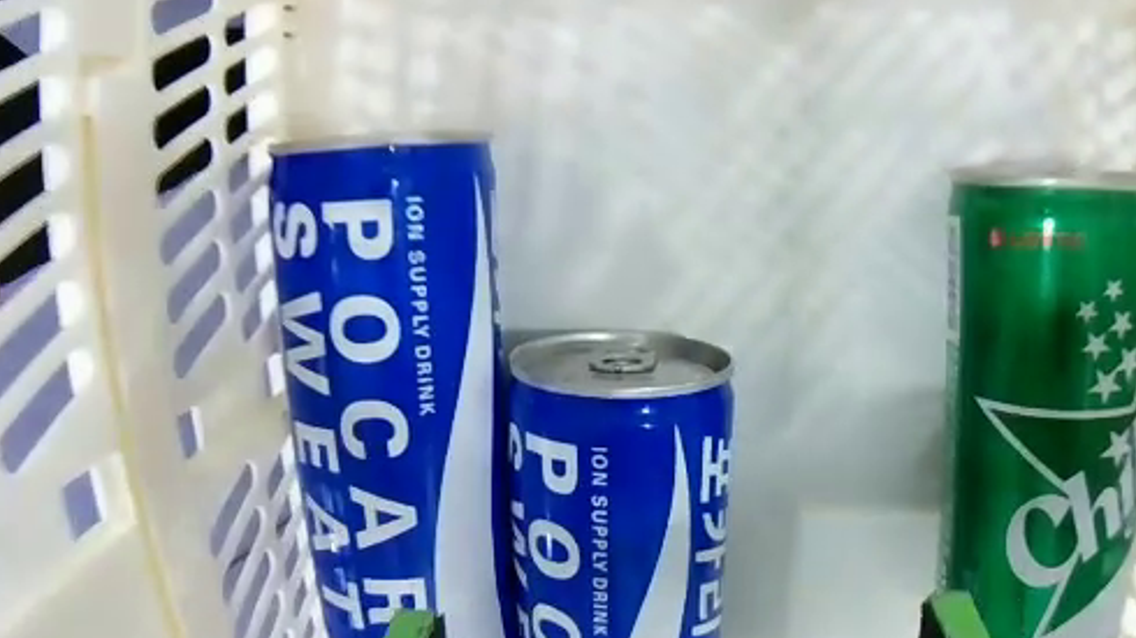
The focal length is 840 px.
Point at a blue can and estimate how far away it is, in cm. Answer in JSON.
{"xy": [622, 416], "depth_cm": 16.5}
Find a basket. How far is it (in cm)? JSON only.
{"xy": [729, 38], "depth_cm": 19.2}
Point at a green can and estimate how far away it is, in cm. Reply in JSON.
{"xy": [1053, 249], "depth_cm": 15.7}
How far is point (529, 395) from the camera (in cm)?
17.1
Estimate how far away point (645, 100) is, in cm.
19.7
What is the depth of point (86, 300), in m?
0.117
